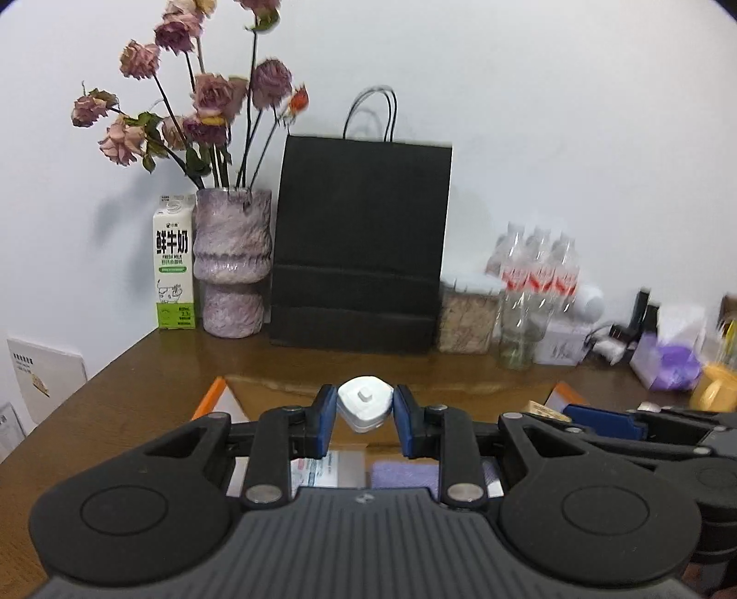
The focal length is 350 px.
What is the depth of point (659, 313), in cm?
45.1
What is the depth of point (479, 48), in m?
0.494
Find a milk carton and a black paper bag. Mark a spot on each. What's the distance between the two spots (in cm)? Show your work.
Milk carton: pixel (174, 262), depth: about 51.0 cm
Black paper bag: pixel (361, 243), depth: about 49.8 cm
Offset across the image: about 31.2 cm
Depth offset = 51.0 - 49.8 = 1.2 cm
Distance = sqrt(offset across the image^2 + depth offset^2) = sqrt(31.2^2 + 1.2^2) = 31.2 cm
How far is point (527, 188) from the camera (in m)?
0.577
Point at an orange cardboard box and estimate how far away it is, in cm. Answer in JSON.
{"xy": [210, 401], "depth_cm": 24.1}
